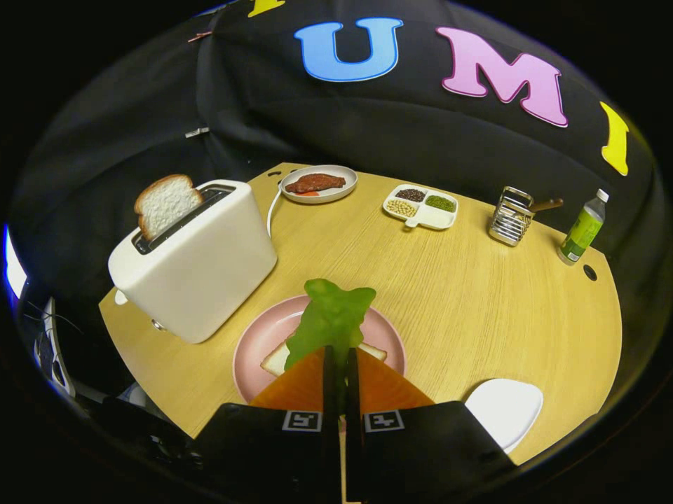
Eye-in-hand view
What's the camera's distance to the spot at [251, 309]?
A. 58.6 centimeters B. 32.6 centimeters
B
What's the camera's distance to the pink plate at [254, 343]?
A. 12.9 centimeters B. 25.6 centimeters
B
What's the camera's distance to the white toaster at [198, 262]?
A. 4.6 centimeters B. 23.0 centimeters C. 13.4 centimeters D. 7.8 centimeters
B
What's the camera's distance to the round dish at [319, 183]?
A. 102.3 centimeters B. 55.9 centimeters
B
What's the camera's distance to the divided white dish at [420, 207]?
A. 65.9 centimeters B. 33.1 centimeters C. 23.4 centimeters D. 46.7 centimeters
D
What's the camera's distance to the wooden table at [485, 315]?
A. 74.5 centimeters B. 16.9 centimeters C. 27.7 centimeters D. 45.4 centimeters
C
